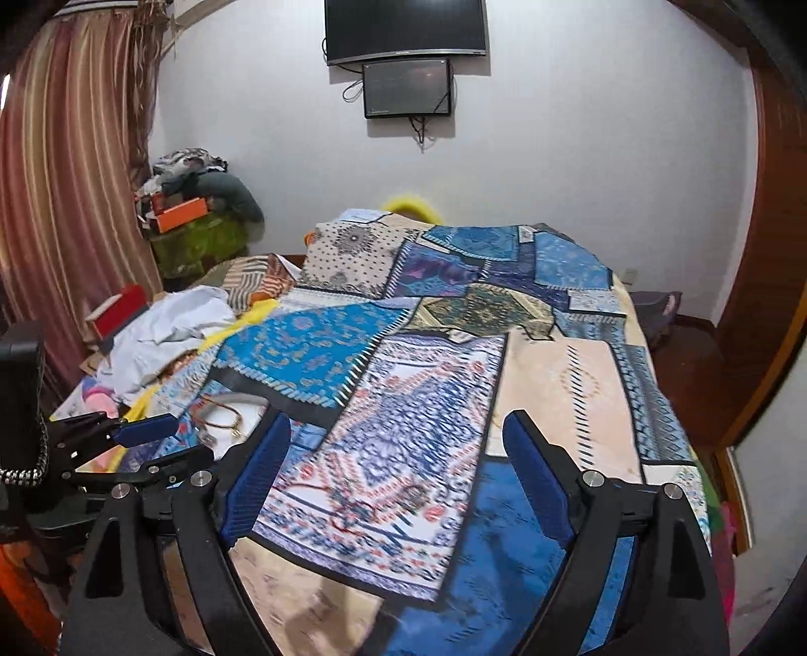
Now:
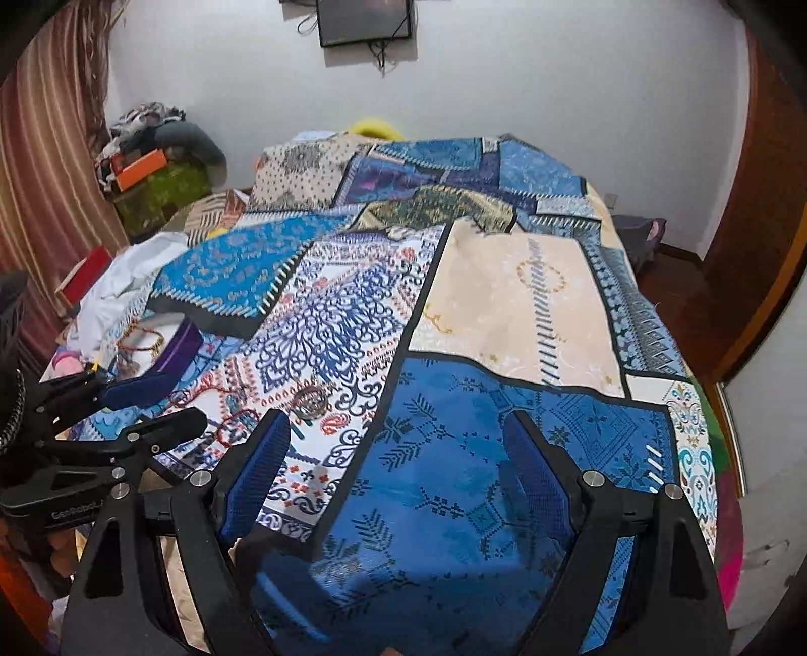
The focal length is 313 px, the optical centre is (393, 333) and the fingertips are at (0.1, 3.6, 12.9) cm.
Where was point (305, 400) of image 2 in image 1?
[408, 494]
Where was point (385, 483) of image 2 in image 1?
[484, 556]
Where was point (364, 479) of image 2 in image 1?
[468, 554]
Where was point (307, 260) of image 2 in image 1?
[378, 357]
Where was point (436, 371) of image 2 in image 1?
[509, 472]
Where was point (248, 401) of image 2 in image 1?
[354, 493]
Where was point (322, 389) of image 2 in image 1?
[421, 486]
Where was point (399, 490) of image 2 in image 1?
[495, 560]
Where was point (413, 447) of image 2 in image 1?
[500, 530]
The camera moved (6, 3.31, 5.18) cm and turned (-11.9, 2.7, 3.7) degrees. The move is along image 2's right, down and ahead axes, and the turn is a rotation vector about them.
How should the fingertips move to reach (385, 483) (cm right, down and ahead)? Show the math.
In image 1: (484, 556)
Lens distortion: too large to triangulate
Depth: about 12.8 cm
Right of the camera: about -0.4 cm
Down from the camera: about 6.6 cm
Offset = (right, down, depth) - fingertips = (-0.4, 6.6, 12.8) - (0.1, 3.6, 12.9) = (-0.5, 3.0, -0.1) cm
If I closed now, would that point be between the fingertips? no
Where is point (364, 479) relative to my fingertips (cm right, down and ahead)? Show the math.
In image 1: (468, 554)
Lens distortion: too large to triangulate
Depth: about 13.1 cm
Right of the camera: about -1.3 cm
Down from the camera: about 6.6 cm
Offset = (right, down, depth) - fingertips = (-1.3, 6.6, 13.1) - (0.1, 3.6, 12.9) = (-1.4, 3.0, 0.2) cm
If I closed now, would that point be between the fingertips? no
